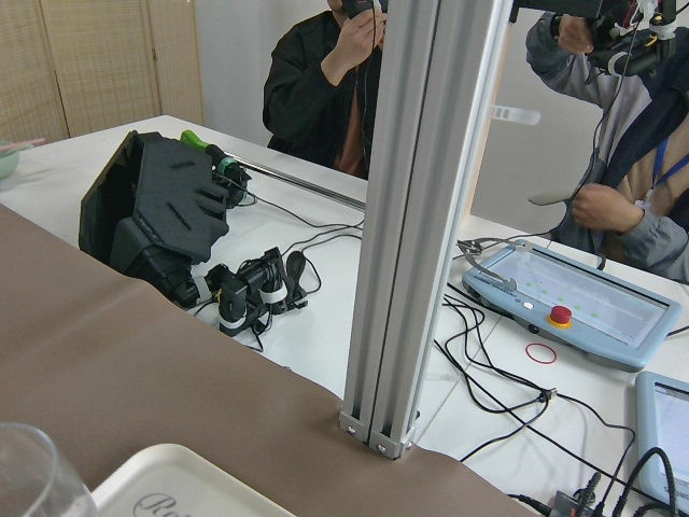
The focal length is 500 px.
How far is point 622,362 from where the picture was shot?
27.32 inches

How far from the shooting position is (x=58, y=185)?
107.3cm

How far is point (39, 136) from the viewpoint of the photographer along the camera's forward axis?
5.683 feet

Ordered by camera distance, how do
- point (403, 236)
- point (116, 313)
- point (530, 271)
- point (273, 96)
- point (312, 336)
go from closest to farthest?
point (403, 236), point (116, 313), point (312, 336), point (530, 271), point (273, 96)

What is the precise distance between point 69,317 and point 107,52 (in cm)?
166.7

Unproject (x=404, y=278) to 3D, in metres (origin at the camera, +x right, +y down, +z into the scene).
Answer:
(0.042, 0.015, 0.356)

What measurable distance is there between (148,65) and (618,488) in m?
2.139

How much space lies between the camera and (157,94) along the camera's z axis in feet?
7.007

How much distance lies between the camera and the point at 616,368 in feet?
2.362

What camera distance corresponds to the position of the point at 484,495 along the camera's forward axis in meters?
0.427

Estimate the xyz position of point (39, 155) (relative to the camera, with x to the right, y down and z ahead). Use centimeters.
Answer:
(-74.3, -24.6, 120.5)

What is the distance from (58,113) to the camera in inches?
71.75

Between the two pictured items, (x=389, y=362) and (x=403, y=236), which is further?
(x=389, y=362)

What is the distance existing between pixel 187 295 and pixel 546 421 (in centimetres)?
52.9

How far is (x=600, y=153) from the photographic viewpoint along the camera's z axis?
119.2 cm

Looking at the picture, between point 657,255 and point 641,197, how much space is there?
23.2cm

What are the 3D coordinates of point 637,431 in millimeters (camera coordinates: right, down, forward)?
(357, 213, 607)

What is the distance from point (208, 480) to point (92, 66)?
6.222 feet

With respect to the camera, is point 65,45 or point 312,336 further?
point 65,45

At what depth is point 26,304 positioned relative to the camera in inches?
23.26

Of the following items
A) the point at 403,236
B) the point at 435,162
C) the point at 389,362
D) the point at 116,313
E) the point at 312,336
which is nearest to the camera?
the point at 435,162

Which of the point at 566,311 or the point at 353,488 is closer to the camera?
the point at 353,488

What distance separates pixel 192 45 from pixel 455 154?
227.9 cm
